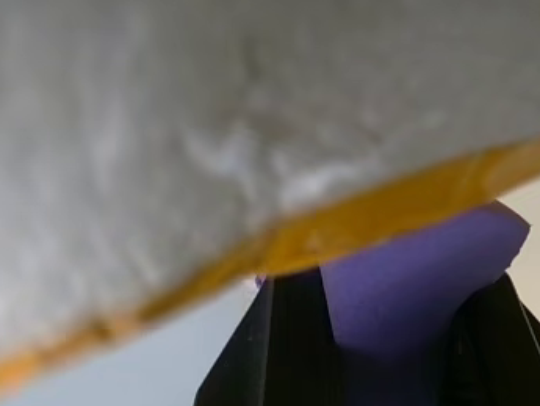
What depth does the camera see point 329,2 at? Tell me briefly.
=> From where the picture was taken, point 329,2 is about 6.8 centimetres away.
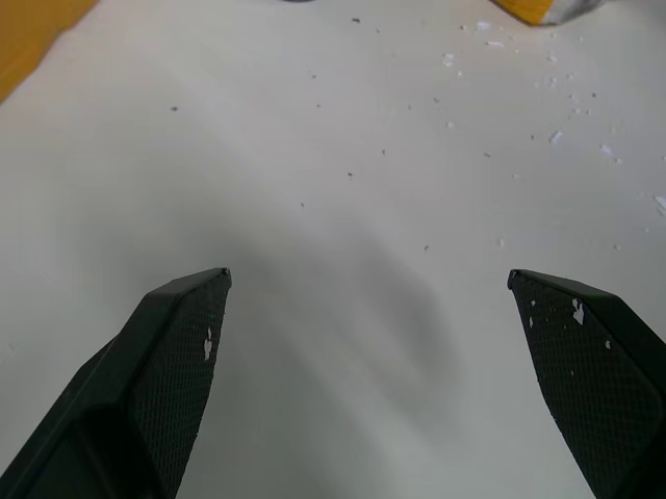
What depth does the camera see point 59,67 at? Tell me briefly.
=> From where the picture was taken, point 59,67 is about 18.2 centimetres away.
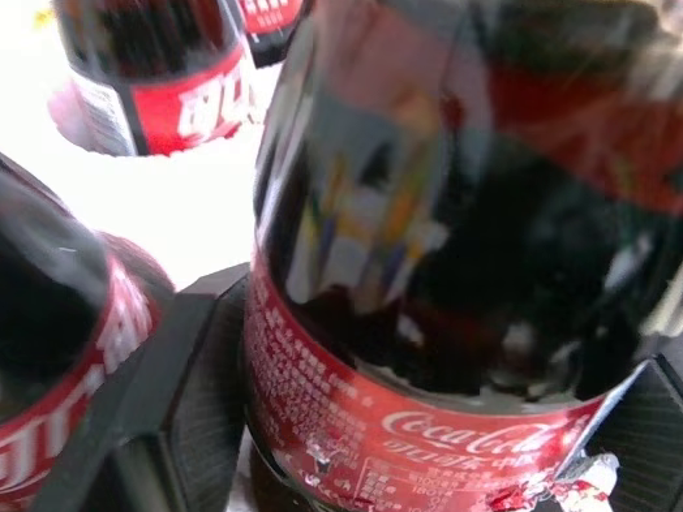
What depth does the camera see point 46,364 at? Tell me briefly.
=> From where the picture was taken, point 46,364 is about 7.7 centimetres away.
